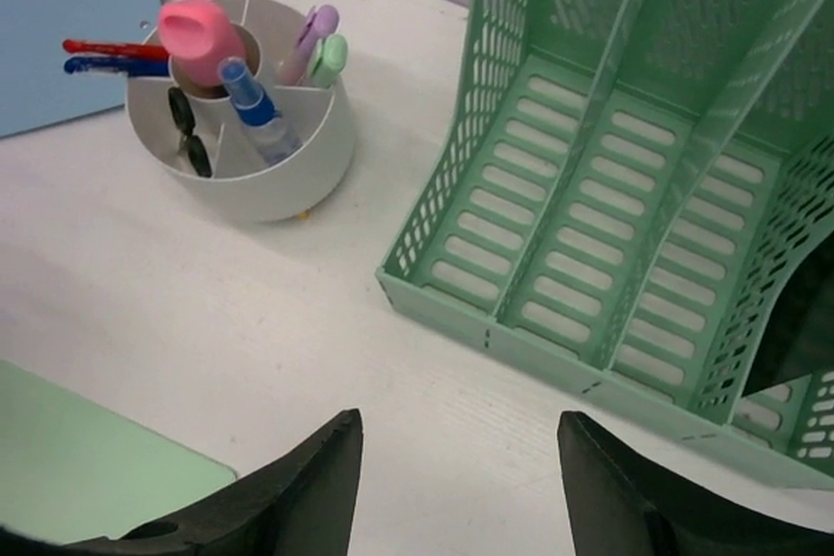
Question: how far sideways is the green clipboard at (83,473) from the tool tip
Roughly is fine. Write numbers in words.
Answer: Twenty-nine centimetres to the left.

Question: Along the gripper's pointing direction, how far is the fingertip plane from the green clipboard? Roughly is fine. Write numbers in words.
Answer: Thirteen centimetres.

